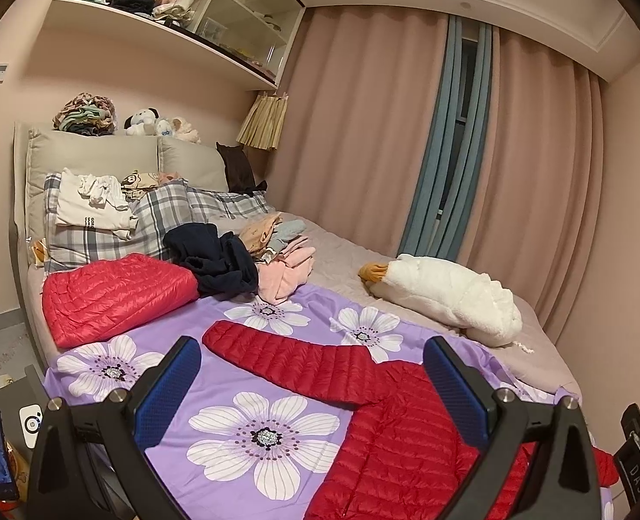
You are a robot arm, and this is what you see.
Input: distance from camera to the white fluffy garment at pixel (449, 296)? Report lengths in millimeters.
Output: 770 mm.
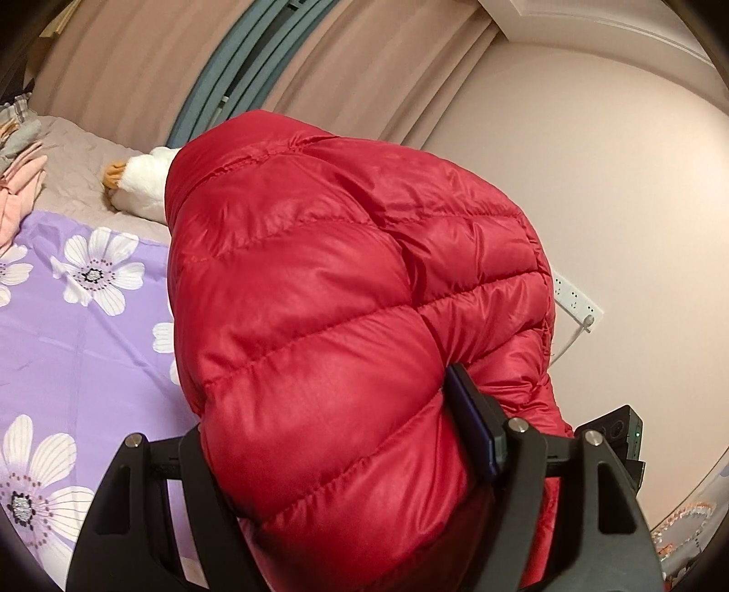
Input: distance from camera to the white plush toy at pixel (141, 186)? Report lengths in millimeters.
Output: 428 mm.
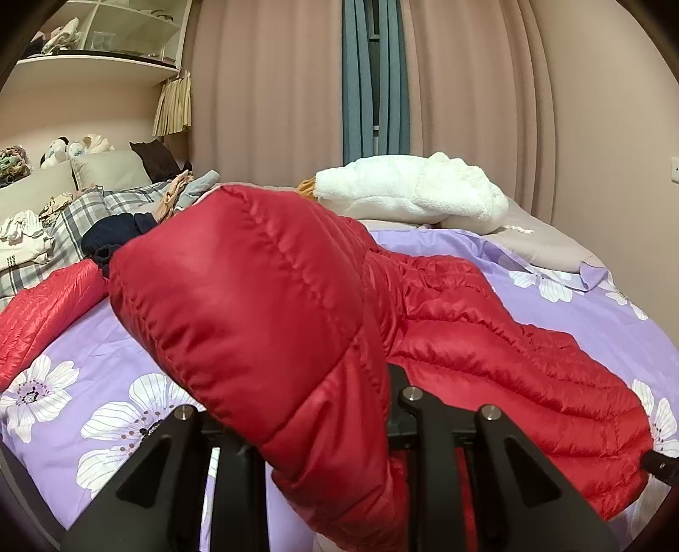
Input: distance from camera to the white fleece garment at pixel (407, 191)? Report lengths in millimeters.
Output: 600 mm.
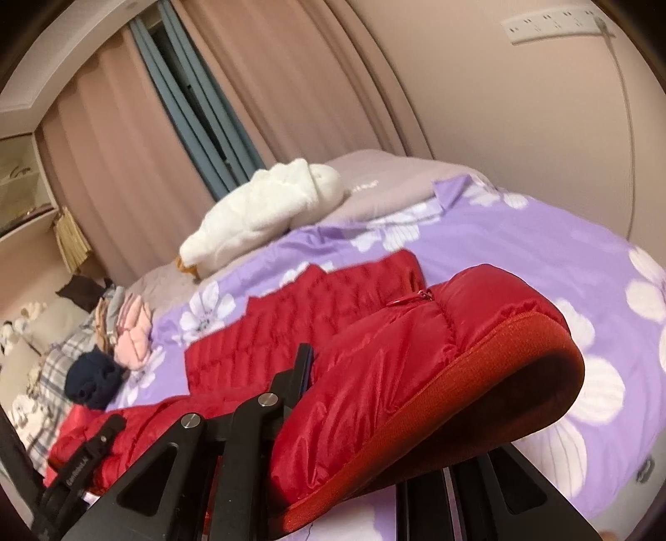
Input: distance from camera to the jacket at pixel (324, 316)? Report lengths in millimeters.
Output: 334 mm.
